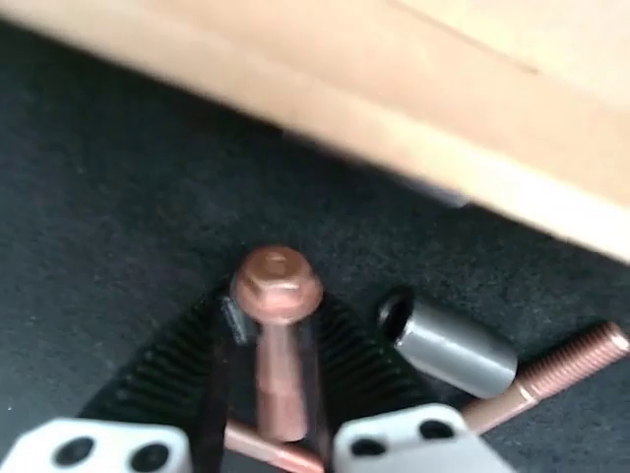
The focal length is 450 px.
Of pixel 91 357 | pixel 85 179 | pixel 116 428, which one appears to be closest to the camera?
pixel 116 428

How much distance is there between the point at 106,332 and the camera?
0.491ft

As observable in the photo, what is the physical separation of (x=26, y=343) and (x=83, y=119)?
0.358 ft

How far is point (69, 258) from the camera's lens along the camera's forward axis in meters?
0.131

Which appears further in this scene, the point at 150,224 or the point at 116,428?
the point at 150,224

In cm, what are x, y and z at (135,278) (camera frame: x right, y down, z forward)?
(-4.9, 1.4, 12.9)

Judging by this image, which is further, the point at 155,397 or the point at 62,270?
the point at 62,270

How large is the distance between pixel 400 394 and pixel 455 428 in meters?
0.012

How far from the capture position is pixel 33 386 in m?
0.186

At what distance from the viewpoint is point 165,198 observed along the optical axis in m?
0.109

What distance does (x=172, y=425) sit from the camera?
81 millimetres

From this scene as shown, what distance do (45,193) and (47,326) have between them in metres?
0.063

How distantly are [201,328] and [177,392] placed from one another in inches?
0.65

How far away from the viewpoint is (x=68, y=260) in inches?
5.18

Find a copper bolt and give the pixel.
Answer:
[275,288]

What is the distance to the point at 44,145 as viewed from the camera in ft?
0.352

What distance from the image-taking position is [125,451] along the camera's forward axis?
71mm

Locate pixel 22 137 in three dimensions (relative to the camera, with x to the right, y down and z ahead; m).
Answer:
(-0.068, -0.022, 0.107)
